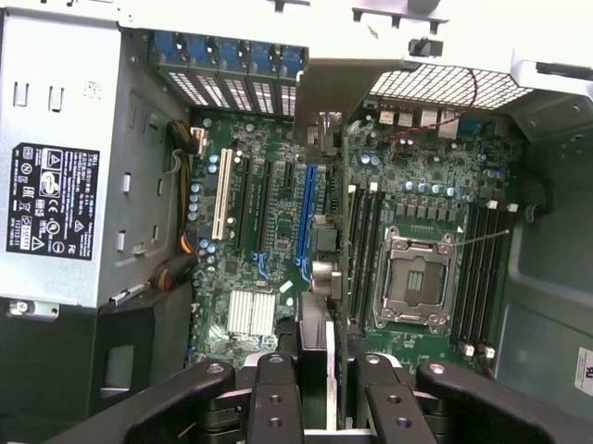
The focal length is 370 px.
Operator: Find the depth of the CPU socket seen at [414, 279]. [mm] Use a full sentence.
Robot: Seen from the camera, the CPU socket seen at [414, 279] lies at a depth of 360 millimeters.
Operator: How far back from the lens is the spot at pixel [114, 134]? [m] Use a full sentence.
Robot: The camera is separated from the spot at pixel [114, 134] by 0.214 meters.
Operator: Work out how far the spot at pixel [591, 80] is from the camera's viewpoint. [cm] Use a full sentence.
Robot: The spot at pixel [591, 80] sits 22.4 centimeters from the camera.
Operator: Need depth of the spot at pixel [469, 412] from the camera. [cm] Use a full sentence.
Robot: The spot at pixel [469, 412] sits 9.3 centimeters from the camera.
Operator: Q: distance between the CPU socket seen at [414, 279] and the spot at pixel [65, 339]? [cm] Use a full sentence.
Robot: Going straight from the CPU socket seen at [414, 279] to the spot at pixel [65, 339] covers 29.4 centimeters.
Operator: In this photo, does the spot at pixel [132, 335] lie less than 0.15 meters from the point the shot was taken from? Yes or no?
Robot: No.
